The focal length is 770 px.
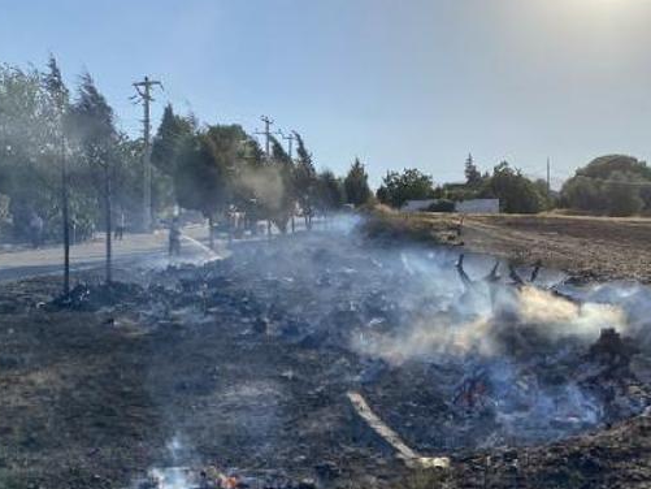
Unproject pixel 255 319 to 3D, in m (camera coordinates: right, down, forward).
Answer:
(-1.23, 1.31, 13.40)

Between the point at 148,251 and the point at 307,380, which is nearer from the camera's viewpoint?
the point at 307,380

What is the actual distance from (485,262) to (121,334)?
27.1ft

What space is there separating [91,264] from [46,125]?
5.03m

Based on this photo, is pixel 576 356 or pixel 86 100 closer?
pixel 576 356

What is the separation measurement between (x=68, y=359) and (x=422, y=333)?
5.06 m

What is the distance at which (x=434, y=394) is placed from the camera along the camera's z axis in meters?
8.51

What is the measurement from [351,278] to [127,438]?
11.1 m

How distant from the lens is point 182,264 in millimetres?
23395

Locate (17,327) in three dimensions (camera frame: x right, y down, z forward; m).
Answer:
(-5.19, 1.39, 12.54)

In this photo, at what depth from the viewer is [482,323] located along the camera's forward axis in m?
11.0

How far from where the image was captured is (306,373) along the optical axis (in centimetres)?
974

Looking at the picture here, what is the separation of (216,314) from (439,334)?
15.2ft

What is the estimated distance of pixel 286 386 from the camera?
29.8ft

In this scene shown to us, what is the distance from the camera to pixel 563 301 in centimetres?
1120

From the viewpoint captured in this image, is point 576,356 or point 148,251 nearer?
point 576,356

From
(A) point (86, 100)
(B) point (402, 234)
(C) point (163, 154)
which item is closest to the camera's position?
(A) point (86, 100)

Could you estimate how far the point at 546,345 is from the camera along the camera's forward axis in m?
9.56

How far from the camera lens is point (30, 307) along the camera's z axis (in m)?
14.7

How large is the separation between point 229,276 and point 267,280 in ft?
4.30

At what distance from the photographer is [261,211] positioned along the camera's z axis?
30.3 meters

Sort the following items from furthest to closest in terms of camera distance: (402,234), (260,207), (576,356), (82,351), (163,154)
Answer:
(163,154), (260,207), (402,234), (82,351), (576,356)

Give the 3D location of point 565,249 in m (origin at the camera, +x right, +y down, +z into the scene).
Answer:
(6.05, 0.12, 20.04)
